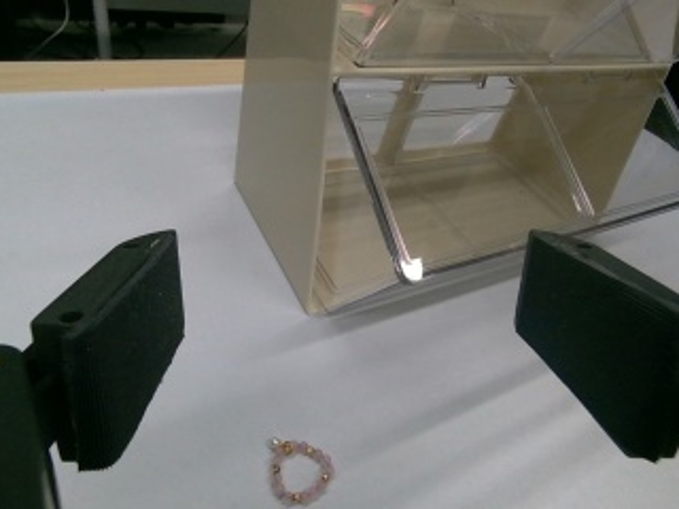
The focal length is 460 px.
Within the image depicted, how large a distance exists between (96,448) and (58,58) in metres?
1.865

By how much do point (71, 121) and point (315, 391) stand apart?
10.85 inches

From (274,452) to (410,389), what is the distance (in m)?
0.080

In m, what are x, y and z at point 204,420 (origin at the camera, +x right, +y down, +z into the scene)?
(-0.061, 0.076, 0.207)

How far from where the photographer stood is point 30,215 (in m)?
0.266

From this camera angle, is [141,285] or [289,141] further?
[289,141]

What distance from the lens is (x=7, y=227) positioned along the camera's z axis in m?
0.255

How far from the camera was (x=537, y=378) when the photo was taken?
0.888 ft

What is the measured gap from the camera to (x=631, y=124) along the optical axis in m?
0.332

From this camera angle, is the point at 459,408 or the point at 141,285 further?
the point at 459,408

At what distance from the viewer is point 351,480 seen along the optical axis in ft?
0.670

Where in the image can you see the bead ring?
(298,471)

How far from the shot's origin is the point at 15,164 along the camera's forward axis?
293 millimetres

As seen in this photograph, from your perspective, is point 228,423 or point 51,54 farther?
point 51,54

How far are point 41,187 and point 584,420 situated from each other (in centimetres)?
35.2

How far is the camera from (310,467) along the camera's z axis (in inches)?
8.01

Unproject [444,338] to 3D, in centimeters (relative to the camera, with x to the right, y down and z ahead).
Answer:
(6.2, 5.0, 27.6)

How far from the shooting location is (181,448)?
196mm
